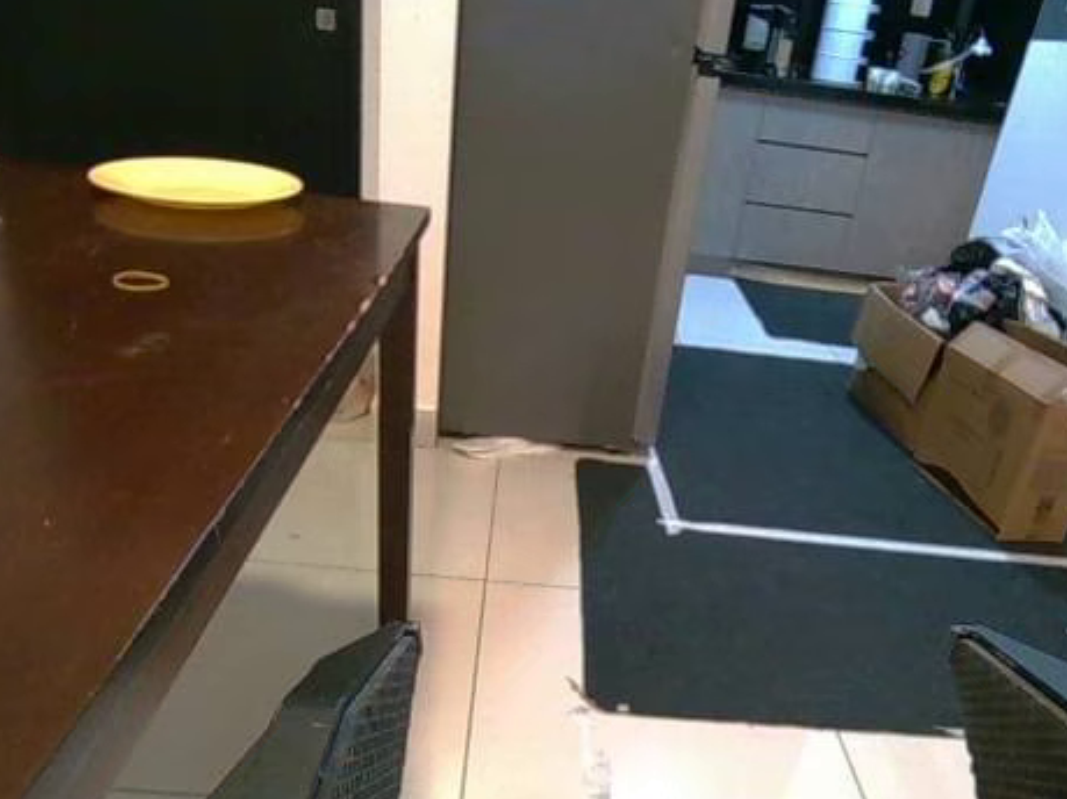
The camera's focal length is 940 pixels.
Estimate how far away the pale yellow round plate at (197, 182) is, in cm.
94.4
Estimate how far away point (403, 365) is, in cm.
105.5
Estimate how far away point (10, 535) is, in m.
0.396
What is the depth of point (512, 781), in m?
1.168
